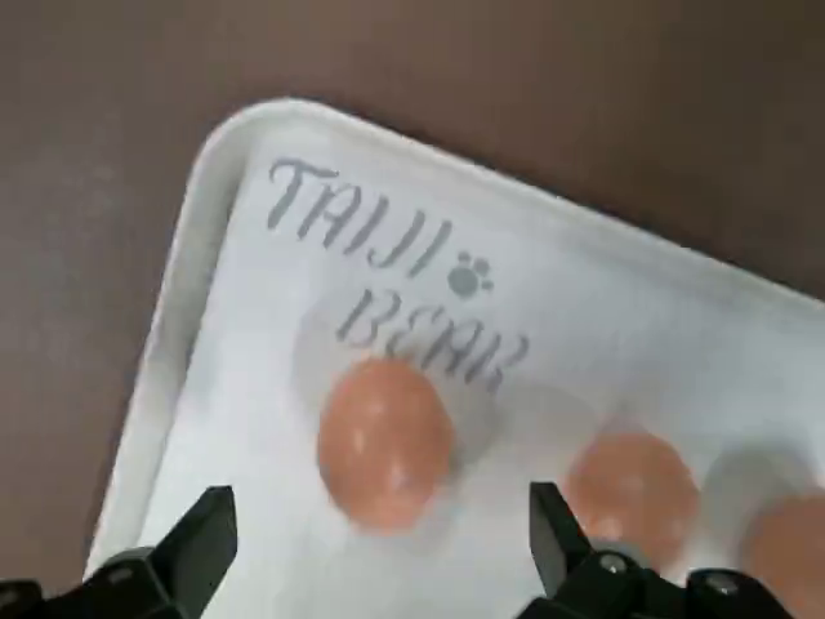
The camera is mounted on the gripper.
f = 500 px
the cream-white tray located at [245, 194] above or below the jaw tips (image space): above
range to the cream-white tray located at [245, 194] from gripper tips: 11 centimeters
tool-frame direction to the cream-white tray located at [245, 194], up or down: up
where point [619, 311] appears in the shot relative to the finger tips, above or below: above
